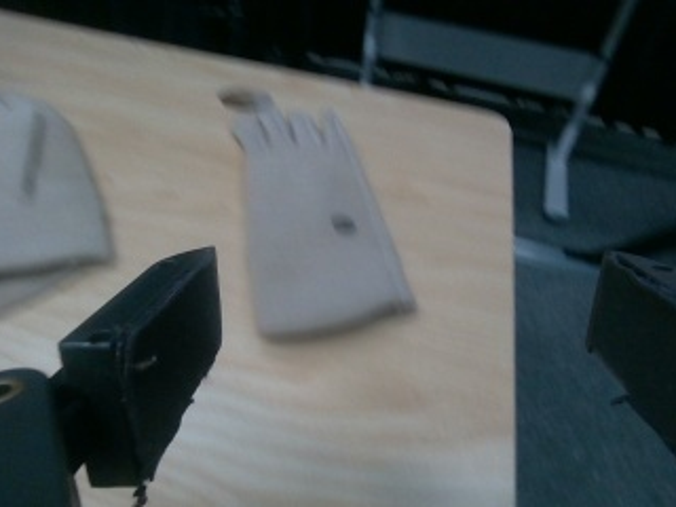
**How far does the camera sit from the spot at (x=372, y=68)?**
66.5 inches

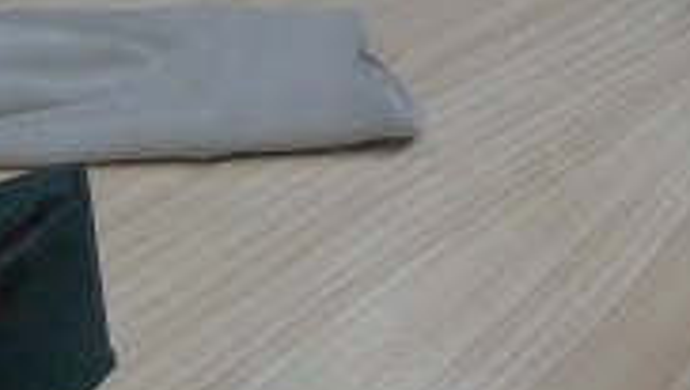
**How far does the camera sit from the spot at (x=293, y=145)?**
9.3 inches

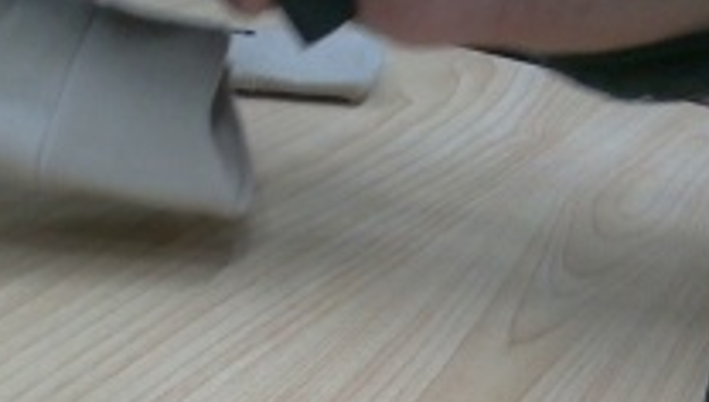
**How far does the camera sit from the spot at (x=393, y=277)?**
9.4 inches

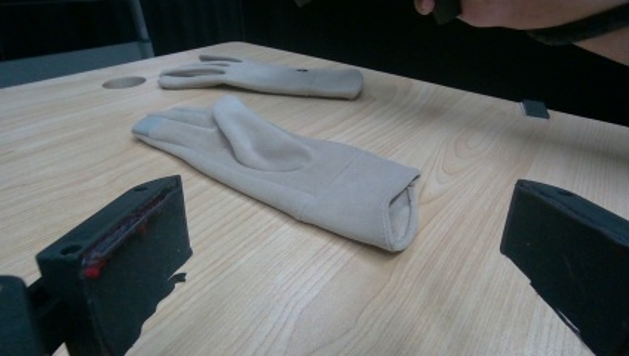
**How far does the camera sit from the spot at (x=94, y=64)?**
56.0 inches

